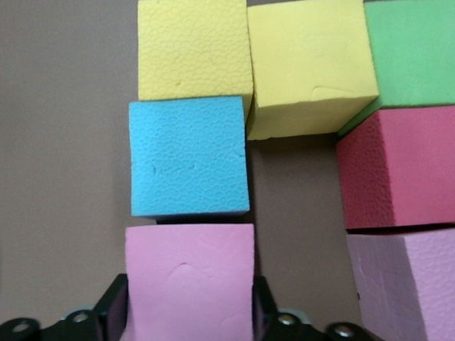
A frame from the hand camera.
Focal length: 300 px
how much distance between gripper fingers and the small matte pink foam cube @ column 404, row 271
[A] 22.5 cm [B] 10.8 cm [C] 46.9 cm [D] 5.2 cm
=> [B]
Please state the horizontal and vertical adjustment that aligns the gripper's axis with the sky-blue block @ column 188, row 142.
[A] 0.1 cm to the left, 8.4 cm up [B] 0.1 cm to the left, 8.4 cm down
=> [A]
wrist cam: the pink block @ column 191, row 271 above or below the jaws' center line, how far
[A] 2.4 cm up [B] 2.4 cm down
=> [A]
